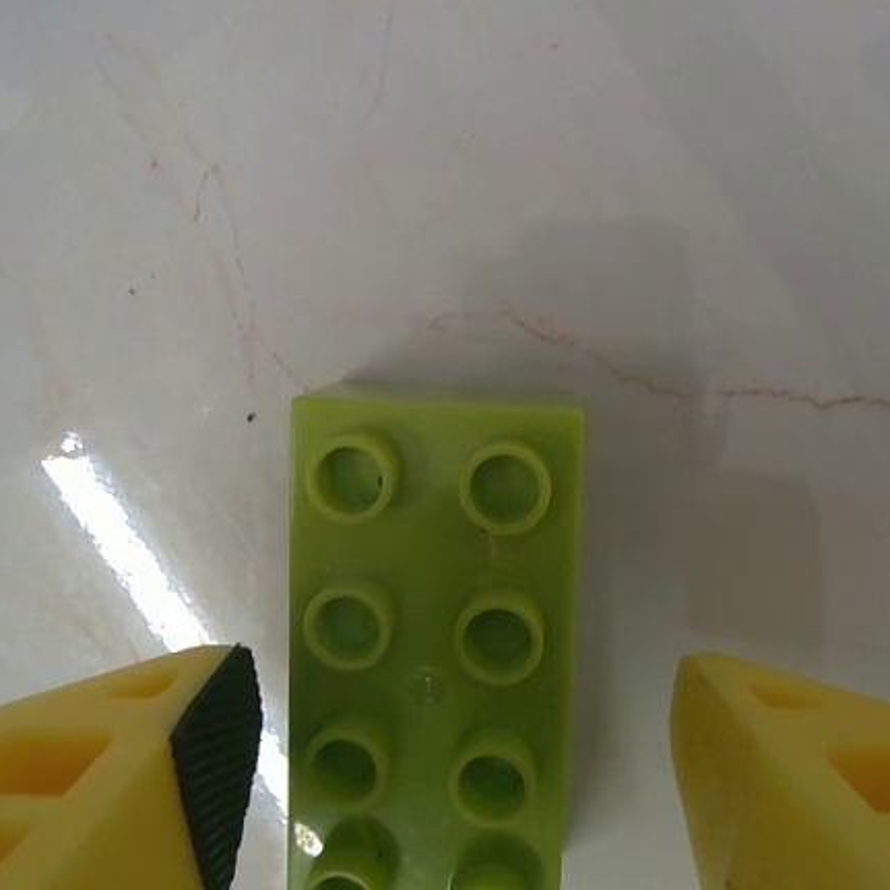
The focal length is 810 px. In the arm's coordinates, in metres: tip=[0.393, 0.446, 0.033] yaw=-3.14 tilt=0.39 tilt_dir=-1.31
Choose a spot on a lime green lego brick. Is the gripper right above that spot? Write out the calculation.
Lime green lego brick: at (434, 622)
Going straight down, the gripper lands at: (466, 684)
Error right in the image: about -0.003 m
Error up in the image: about 0.008 m
Image right, in the arm's axes = (cos(yaw), sin(yaw)) = (cos(-3.14), sin(-3.14)) = (-1.000, -0.002)
Image up, in the arm's axes = (-sin(yaw), cos(yaw)) = (0.002, -1.000)
Move = error right * image right + error up * image up = -0.003 * (-1.000, -0.002) + 0.008 * (0.002, -1.000) = (0.003, -0.008) m
Goal = tip + move = (0.393, 0.446) + (0.003, -0.008) = (0.396, 0.438) m
Distance to move = sqrt(0.003^2 + (-0.008)^2) = 0.009 m
Lined up (within 0.02 m)? 0.009 < 0.02, so yes
